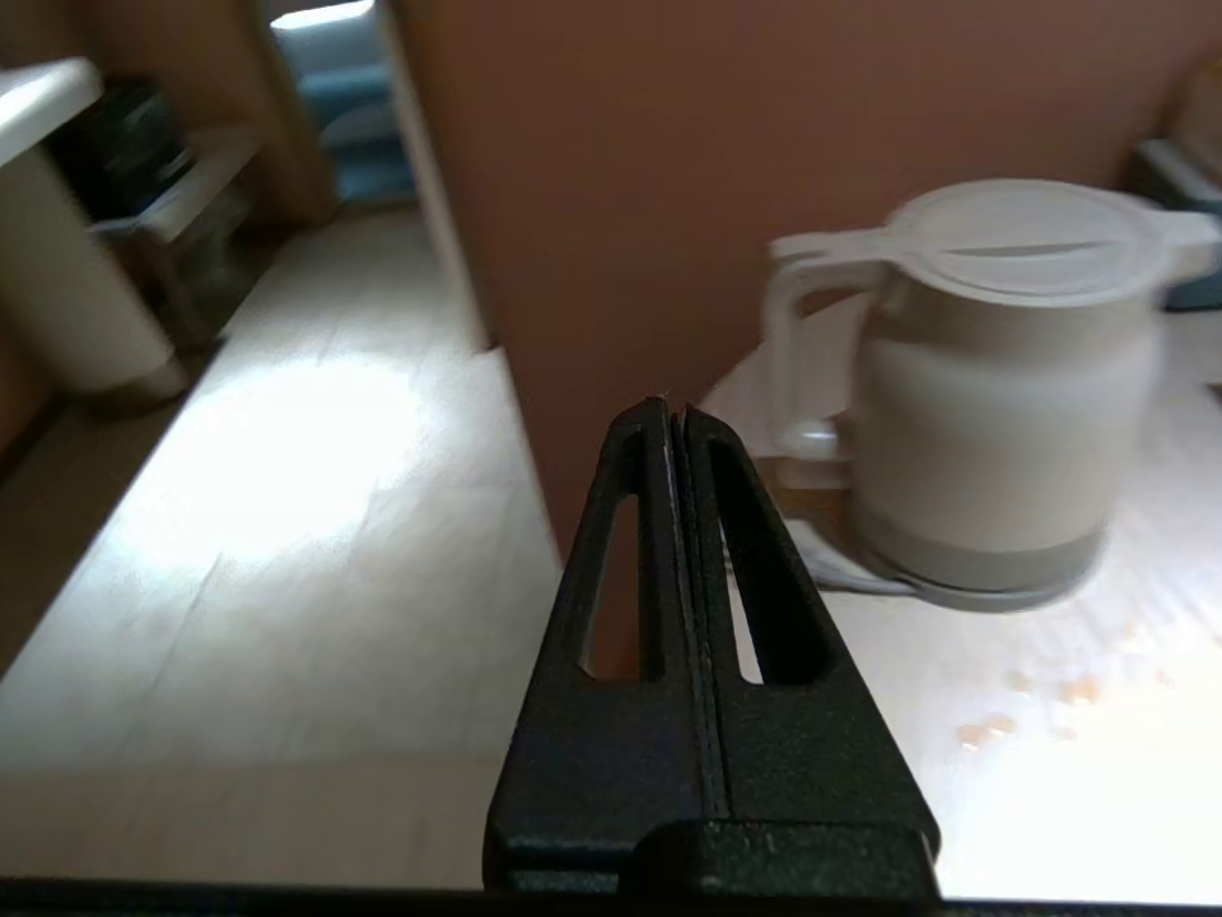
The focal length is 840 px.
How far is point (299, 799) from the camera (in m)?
1.332
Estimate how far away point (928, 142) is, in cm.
67.0
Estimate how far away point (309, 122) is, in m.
2.856
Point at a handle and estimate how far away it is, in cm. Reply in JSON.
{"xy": [825, 259], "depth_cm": 41.0}
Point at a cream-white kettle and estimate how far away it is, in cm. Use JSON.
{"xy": [1017, 271], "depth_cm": 37.3}
